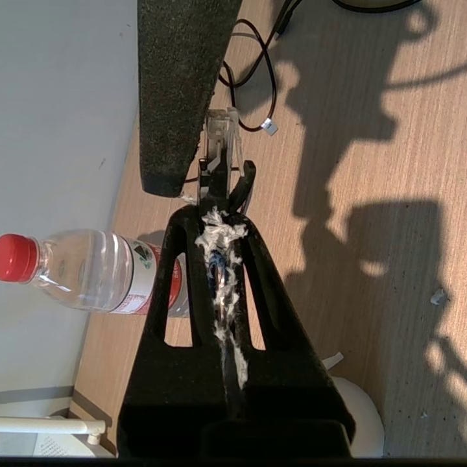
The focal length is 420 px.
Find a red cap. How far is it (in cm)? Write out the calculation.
Position in the image: (15, 248)
Opposite edges: (14, 234), (14, 281)
Span in the image = 281 − 234 = 47 px
Real span ≈ 3.2 cm
Distance = focal length × real span ÷ span in the image = 420 × 3.2 ÷ 47 = 28.6 cm
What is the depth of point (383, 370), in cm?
30.4
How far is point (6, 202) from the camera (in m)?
0.46
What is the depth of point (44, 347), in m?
0.51
